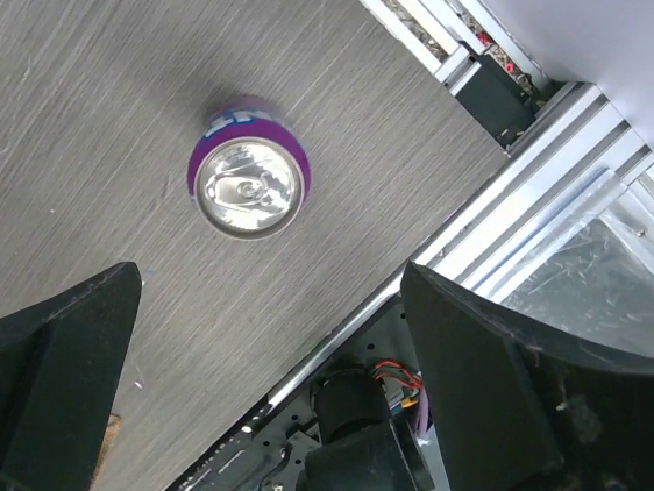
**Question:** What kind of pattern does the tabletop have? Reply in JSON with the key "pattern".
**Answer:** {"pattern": "streaky wood grain"}

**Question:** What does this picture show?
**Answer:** A purple drink can stands on a grey wood-grain surface, seen from above between two dark gripper fingers, with metal framing and some wiring off to the right.

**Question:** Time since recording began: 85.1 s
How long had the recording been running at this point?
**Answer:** 85.1 s

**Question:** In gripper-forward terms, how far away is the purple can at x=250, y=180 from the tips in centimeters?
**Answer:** 7.7 cm.

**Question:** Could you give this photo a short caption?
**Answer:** Drink can between gripper fingers

